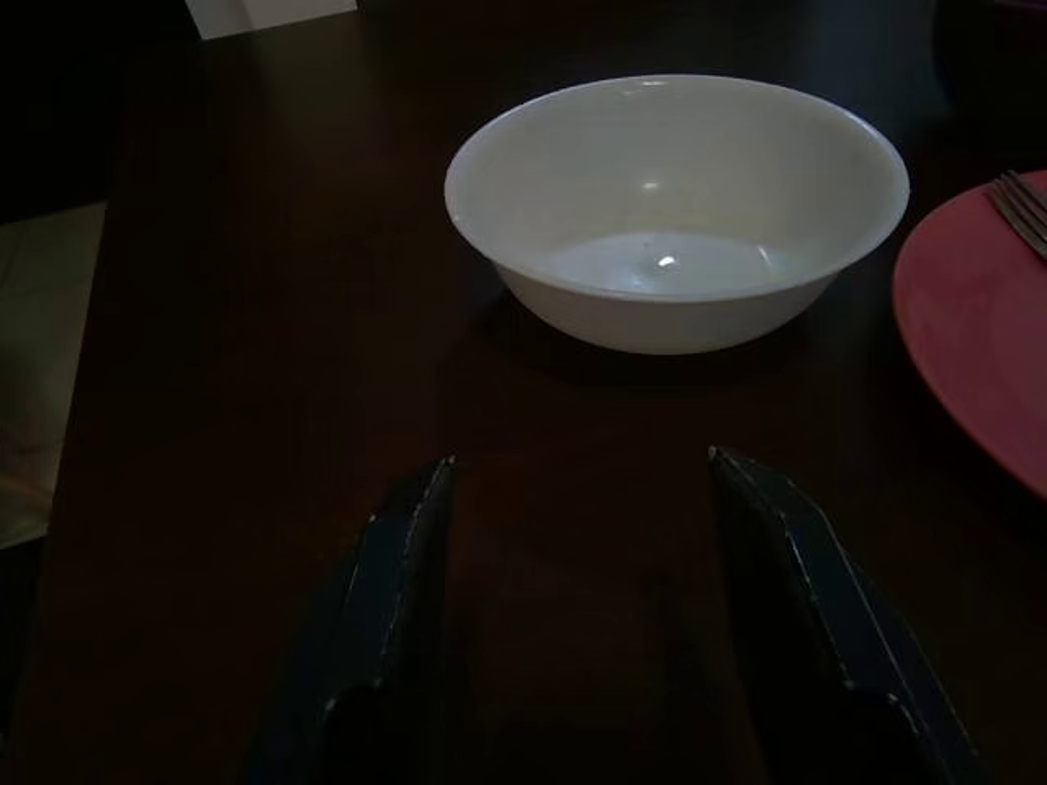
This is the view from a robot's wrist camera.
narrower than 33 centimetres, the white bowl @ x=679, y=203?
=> yes
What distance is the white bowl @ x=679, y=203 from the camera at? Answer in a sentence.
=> The distance from the camera to the white bowl @ x=679, y=203 is 27.9 centimetres.
